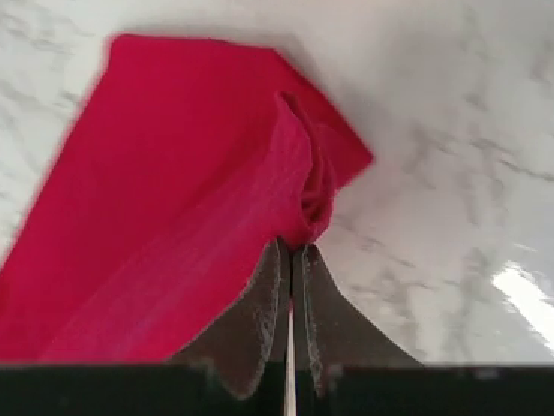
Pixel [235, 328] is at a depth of 9 centimetres.
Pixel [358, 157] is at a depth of 28 centimetres.
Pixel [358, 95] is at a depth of 28 centimetres.
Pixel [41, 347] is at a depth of 48 centimetres.
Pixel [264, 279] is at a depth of 12 centimetres.
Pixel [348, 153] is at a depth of 28 centimetres.
